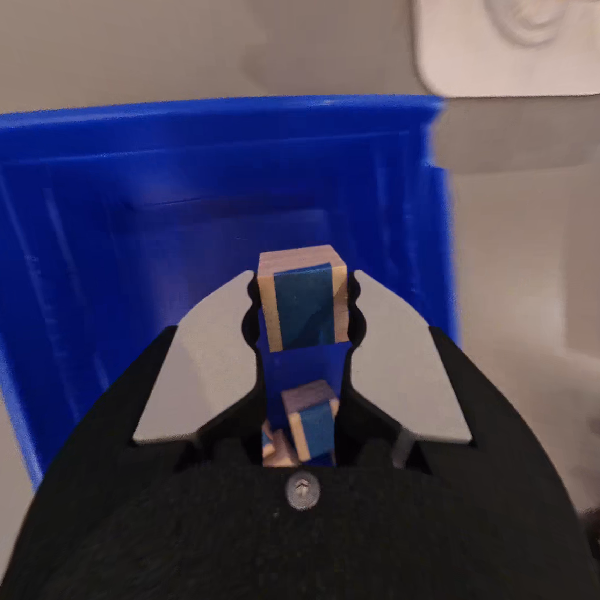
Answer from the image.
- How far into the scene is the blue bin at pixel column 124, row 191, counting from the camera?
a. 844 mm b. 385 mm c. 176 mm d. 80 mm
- c
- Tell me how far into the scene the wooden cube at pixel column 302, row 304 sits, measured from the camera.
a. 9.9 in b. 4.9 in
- b
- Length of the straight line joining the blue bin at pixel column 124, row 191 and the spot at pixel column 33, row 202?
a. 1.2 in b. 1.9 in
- b
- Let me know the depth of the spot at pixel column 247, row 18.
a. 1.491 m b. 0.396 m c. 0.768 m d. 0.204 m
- d
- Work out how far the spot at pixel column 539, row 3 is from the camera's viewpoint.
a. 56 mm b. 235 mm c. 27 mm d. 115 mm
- b
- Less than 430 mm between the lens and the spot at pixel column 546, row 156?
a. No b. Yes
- b
